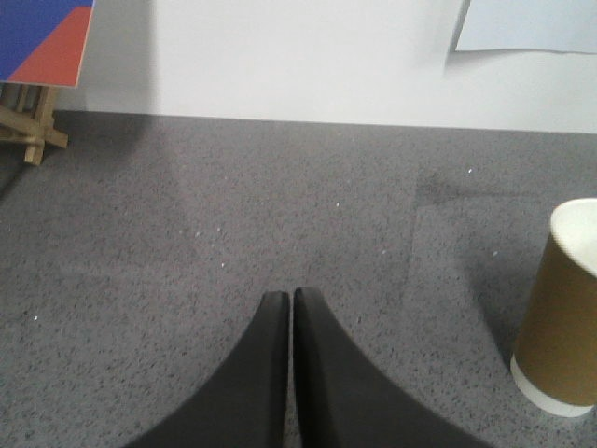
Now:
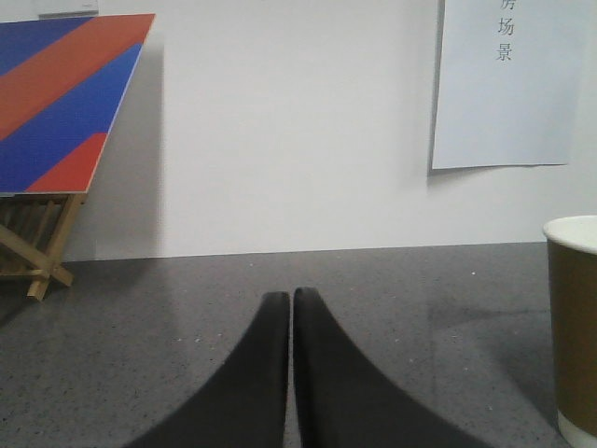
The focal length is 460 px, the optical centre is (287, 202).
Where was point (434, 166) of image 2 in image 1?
[458, 48]
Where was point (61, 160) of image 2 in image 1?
[43, 40]
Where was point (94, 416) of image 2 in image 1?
[107, 316]
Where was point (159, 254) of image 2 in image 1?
[154, 111]
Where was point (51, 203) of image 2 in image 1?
hidden
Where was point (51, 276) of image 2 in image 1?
[46, 142]
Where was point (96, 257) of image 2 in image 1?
[88, 108]
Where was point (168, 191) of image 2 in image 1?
[161, 45]
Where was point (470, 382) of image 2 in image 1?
[443, 308]
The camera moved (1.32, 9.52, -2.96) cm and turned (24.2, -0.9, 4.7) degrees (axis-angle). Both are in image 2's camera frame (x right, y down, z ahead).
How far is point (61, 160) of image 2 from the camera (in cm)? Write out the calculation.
In image 1: (43, 40)
Lens distortion: small
With the camera's turn undone = (43, 40) rotated by (-24.2, 0.9, -4.7) degrees = (59, 260)
Shift in y = 260 - 160 = 100 px
Pixels from centre = 260 - 202 = 58 px
Depth = (focal length * move down - pixels from centre * move ahead) / shift = (460 * 9.52 - 58 * (-2.96)) / 100 = (4379.2 - (-171.68)) / 100 = 4550.88 / 100 = 45.5 cm
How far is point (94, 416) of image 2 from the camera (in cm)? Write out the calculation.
In image 1: (107, 316)
Lens distortion: small
With the camera's turn undone = (107, 316) rotated by (-24.2, 0.9, -4.7) degrees = (95, 581)
Shift in y = 581 - 416 = 165 px
Pixels from centre = 581 - 202 = 379 px
Depth = (focal length * move down - pixels from centre * move ahead) / shift = (460 * 9.52 - 379 * (-2.96)) / 165 = (4379.2 - (-1121.84)) / 165 = 5501.04 / 165 = 33.3 cm
